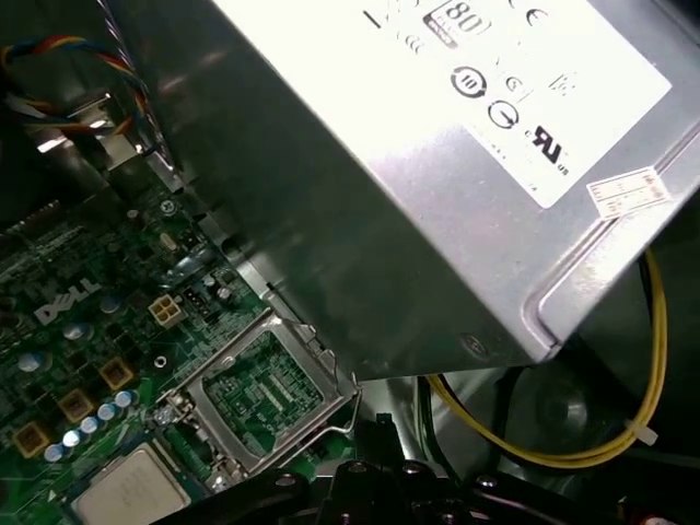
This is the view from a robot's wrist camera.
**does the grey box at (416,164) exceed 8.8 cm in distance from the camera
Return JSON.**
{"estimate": false}

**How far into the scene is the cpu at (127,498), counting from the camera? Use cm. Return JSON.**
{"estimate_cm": 16.3}

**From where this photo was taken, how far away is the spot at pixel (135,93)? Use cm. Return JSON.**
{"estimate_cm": 15.0}

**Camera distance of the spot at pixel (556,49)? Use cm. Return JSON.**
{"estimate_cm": 8.1}

